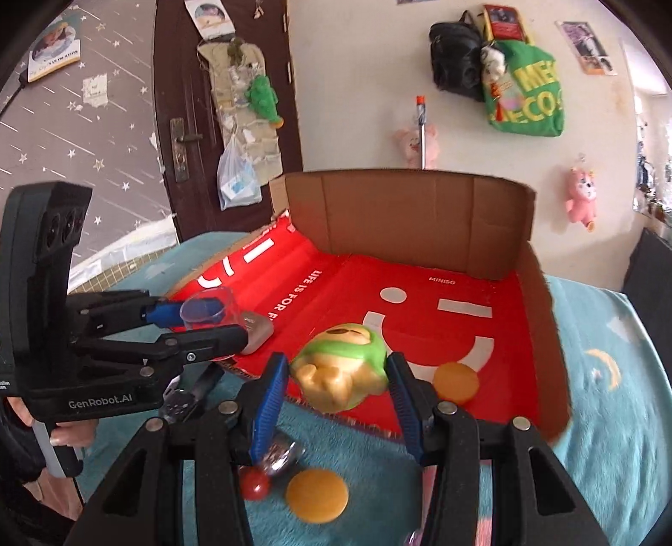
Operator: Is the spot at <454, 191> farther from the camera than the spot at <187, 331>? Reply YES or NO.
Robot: YES.
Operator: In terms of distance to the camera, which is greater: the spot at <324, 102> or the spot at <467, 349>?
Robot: The spot at <324, 102>.
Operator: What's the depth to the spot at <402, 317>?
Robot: ~26.8 cm.
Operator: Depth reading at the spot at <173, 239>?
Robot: ~79.2 cm.
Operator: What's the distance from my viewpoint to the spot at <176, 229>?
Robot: ~80.2 cm.
